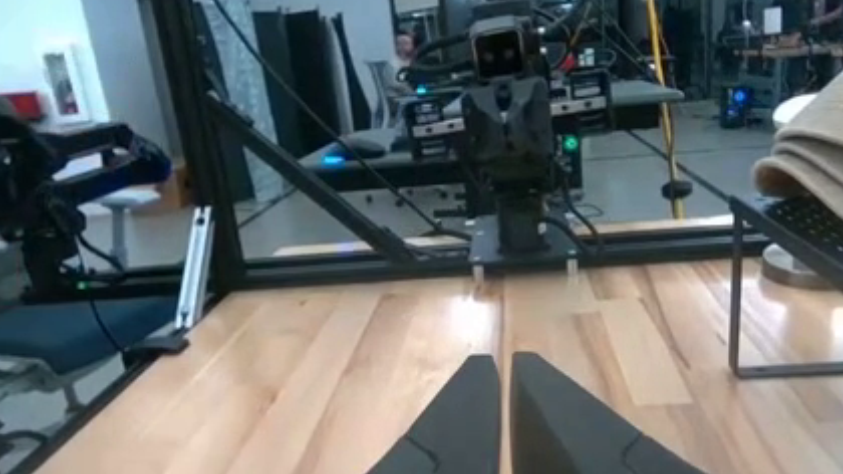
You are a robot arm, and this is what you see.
Distance, please: fingertips to the tan hat located at (785, 175). Report lengths in millimeters. No need to be exact. Digits only.
347
